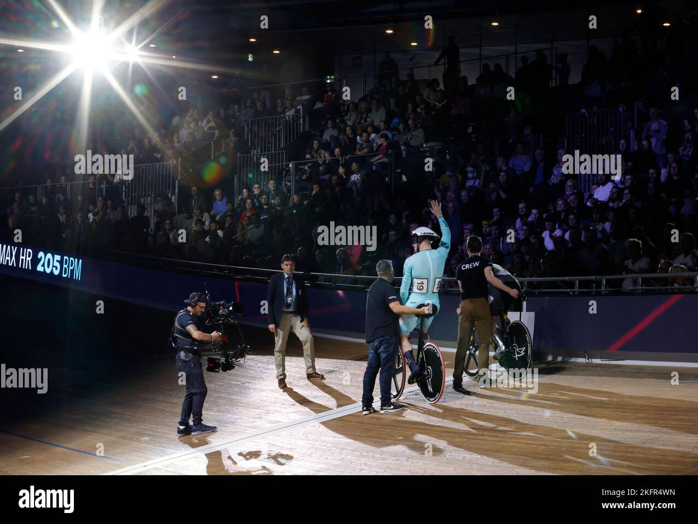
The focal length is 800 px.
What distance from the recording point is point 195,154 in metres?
22.0

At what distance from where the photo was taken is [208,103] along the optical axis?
2493 centimetres

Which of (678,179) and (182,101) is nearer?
(678,179)

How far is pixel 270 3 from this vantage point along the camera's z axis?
2065 centimetres

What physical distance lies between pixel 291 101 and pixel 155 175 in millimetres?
4217

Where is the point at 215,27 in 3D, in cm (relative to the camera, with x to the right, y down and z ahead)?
(-367, -644, 2199)

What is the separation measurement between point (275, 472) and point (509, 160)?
10426 millimetres

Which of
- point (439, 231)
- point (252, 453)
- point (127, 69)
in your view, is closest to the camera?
point (252, 453)

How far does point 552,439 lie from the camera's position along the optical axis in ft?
25.5

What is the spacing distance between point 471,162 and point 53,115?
52.5 feet

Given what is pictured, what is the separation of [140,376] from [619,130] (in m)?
9.94

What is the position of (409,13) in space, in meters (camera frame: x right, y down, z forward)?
(1.43, -5.85, 18.86)

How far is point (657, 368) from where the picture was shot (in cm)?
1175

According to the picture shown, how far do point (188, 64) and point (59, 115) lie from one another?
4.74 metres

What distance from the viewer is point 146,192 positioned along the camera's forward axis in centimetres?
2181

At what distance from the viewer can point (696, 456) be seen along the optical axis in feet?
23.1

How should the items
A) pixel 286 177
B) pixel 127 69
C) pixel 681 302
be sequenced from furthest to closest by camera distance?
pixel 127 69 → pixel 286 177 → pixel 681 302

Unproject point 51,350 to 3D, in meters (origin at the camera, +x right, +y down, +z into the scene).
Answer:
(-5.22, 1.55, 14.02)

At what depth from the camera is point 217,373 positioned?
12464mm

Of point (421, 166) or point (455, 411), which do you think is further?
point (421, 166)

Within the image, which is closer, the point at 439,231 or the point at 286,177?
the point at 439,231

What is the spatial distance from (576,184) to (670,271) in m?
2.92

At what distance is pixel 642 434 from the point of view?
7882mm
